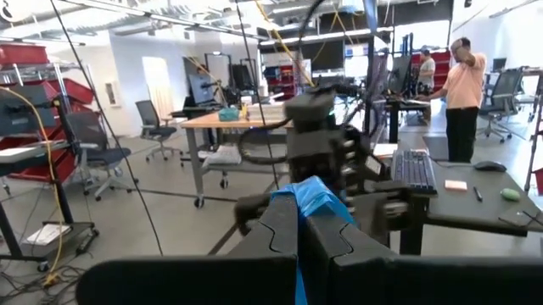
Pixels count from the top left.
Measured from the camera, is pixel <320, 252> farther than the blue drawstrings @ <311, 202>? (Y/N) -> N
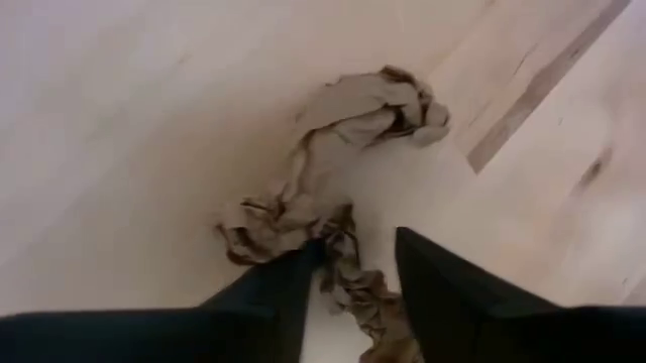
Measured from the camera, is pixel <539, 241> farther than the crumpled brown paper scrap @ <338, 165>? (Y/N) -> Y
